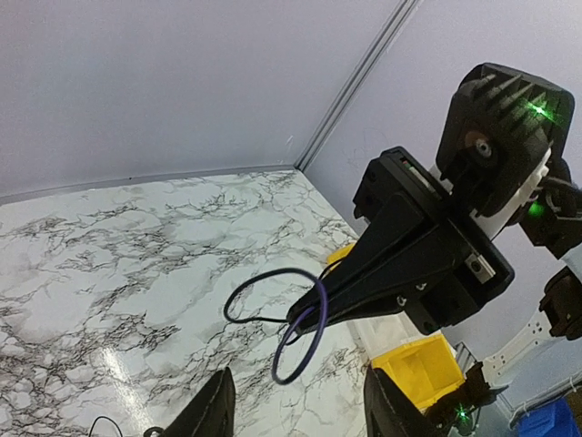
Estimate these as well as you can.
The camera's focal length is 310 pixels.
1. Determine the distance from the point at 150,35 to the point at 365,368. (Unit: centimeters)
about 69.2 cm
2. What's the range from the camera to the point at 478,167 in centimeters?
about 9.8 cm
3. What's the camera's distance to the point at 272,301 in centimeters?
about 54.3 cm
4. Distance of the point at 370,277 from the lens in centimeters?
about 13.3 cm
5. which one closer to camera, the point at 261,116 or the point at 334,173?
the point at 261,116
